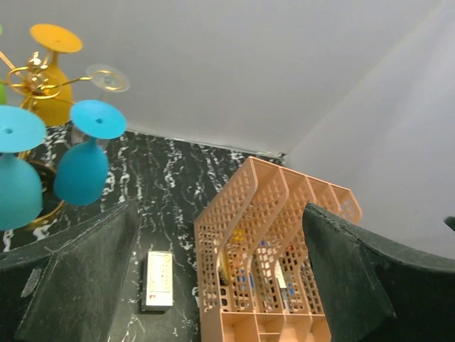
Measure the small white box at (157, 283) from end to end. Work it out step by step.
True size ≈ 11.6 cm
Edge pixels: (157, 251), (157, 310)
Apparent size = 310 − 251 = 59 px
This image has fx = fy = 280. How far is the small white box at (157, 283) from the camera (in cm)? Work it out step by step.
Distance = focal length × true size ÷ apparent size = 280 × 11.6 ÷ 59 = 55.1 cm
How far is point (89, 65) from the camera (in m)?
0.698
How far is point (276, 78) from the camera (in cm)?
90.5
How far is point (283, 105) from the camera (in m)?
1.012
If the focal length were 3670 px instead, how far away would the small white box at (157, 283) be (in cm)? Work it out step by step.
Distance = focal length × true size ÷ apparent size = 3670 × 11.6 ÷ 59 = 721.6 cm
